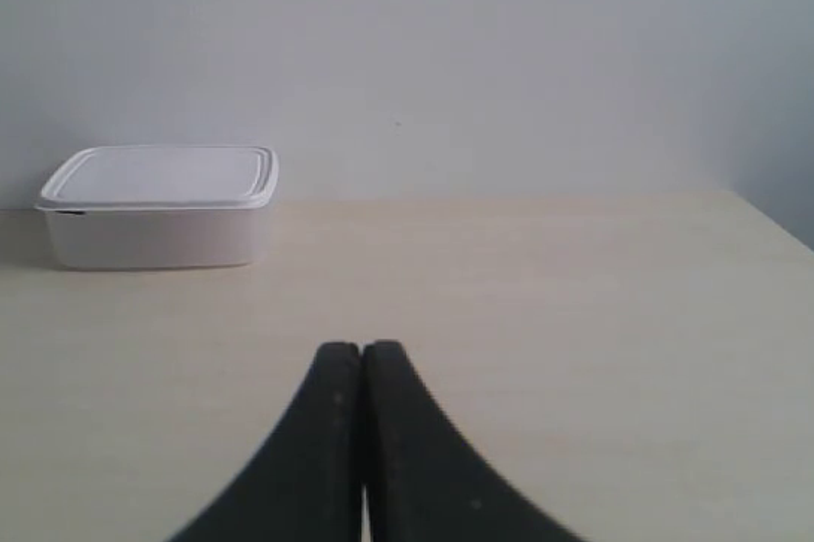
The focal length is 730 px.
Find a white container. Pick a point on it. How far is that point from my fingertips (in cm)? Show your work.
Where the fingertips would meet: at (361, 396), depth ≈ 12.0 cm
White container: at (136, 205), depth ≈ 57.4 cm
Ahead = object depth - fingertip depth = 57.4 - 12.0 = 45.4 cm
Right of the fingertips ≈ -16.9 cm
Down from the fingertips ≈ -2.2 cm
Total distance = sqrt(ahead^2 + right^2 + down^2) = sqrt(45.4^2 + (-16.9)^2 + (-2.2)^2) = 48.5 cm
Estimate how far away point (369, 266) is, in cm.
60.8
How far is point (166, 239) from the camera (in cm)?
58.7
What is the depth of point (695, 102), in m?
0.694
